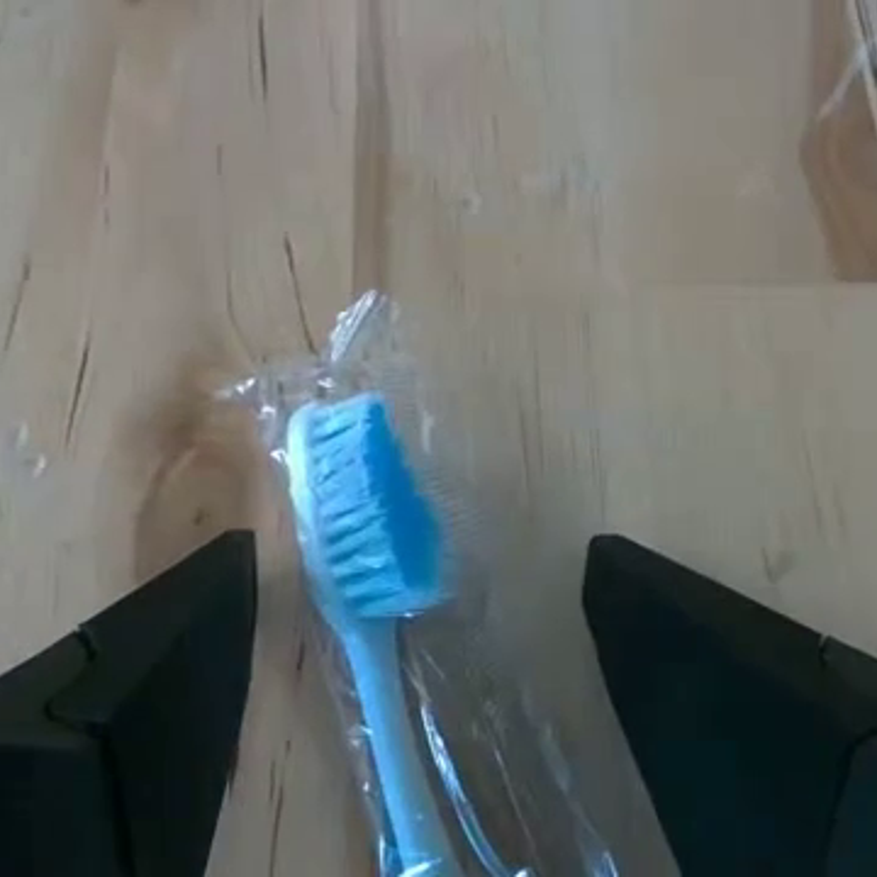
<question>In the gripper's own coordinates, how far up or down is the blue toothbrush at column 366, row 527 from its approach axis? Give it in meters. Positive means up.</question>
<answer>+0.011</answer>
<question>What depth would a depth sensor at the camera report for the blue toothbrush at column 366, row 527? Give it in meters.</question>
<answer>0.100</answer>
